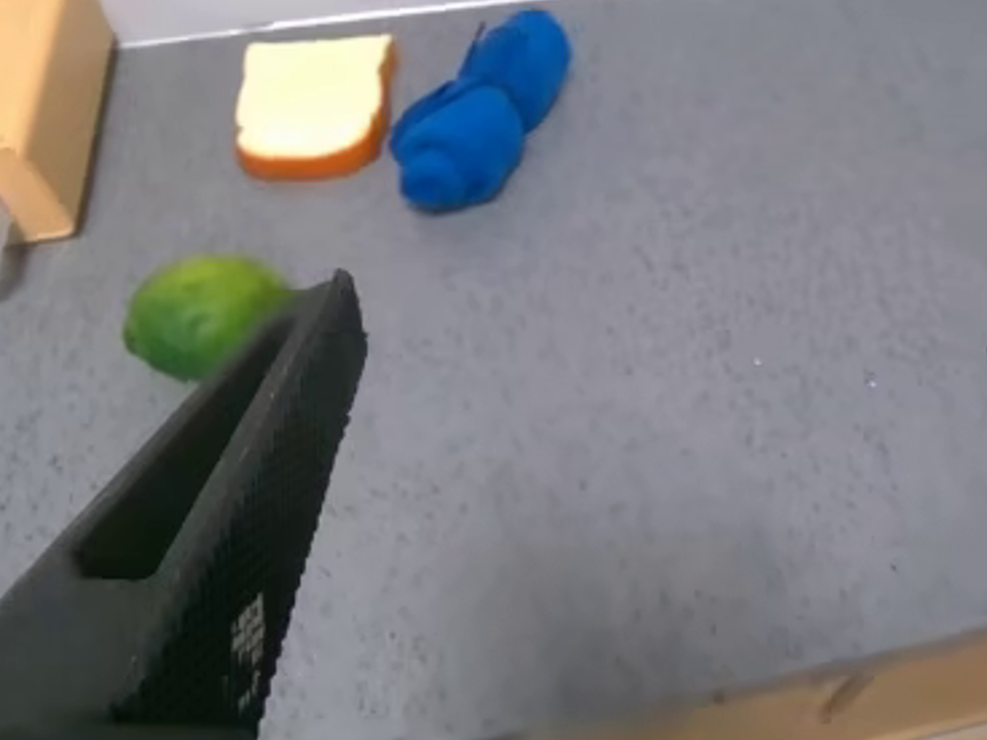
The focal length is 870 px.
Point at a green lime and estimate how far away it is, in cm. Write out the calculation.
Pixel: (207, 298)
Edges: (143, 360), (248, 260)
Apparent size = sqrt((248 - 143)**2 + (360 - 260)**2) = 145 px
Physical size ~ 7.6 cm
Distance = focal length * physical size / apparent size = 870 * 7.6 / 145 = 45.6 cm
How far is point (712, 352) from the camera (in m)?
0.510
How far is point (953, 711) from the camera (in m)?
0.489
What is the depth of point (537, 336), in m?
0.516
